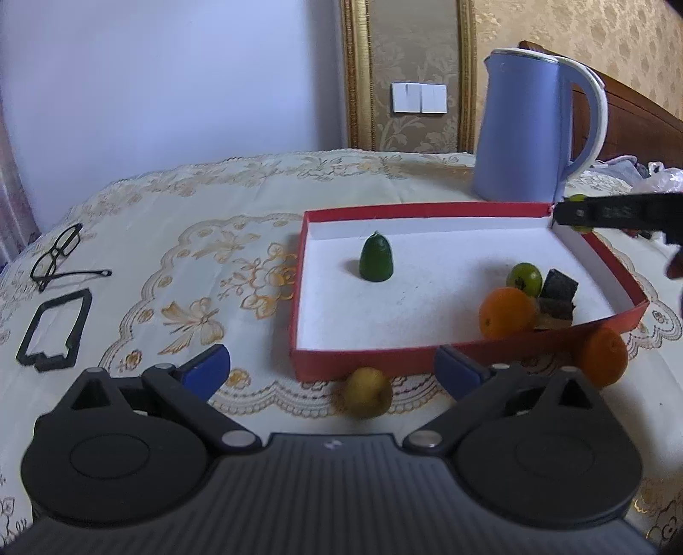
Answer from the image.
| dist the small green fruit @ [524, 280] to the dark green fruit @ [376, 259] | 12.8 cm |
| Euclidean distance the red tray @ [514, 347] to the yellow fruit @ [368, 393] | 10.3 cm |
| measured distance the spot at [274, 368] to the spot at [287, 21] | 92.0 cm |
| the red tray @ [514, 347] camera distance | 18.2 cm |
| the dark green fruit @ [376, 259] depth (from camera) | 26.9 cm |
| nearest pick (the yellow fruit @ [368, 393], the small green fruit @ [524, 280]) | The yellow fruit |
